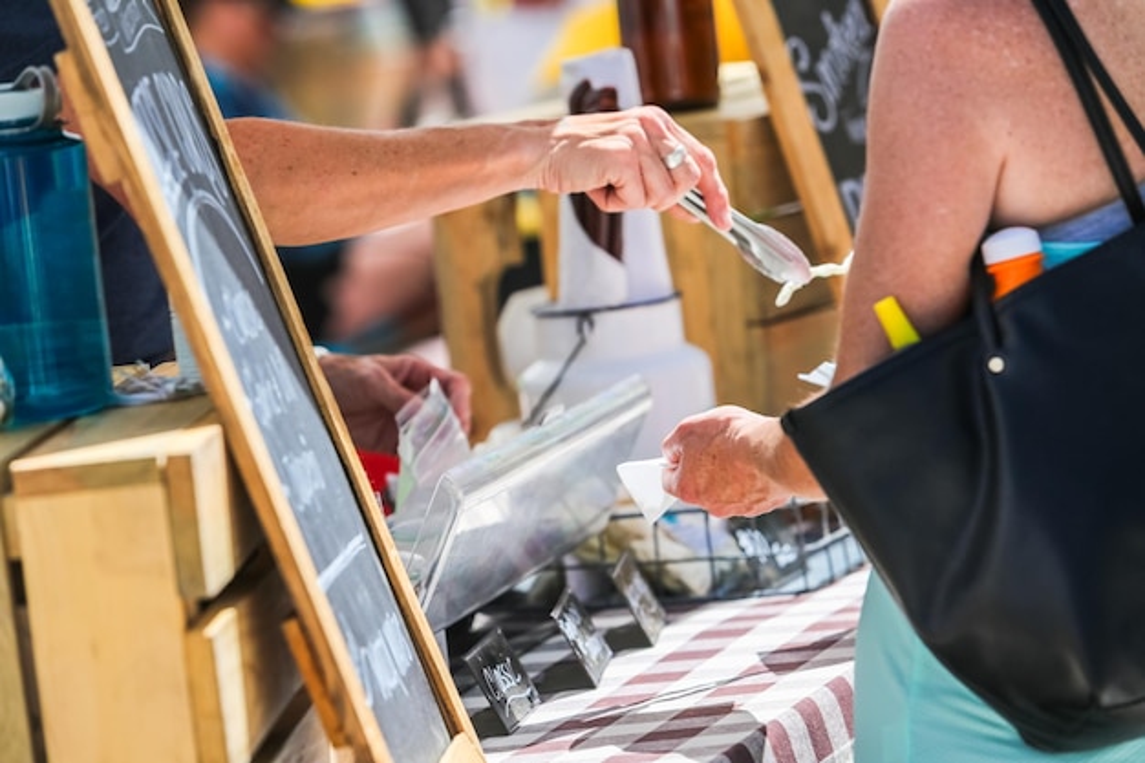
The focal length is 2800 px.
Q: How far does the wooden plank at (207, 513) lie from the point of view of this shot?
A: 5.6 ft
Q: In the real world, how wide is the metal tongs at (758, 244)?
A: 0.1 ft
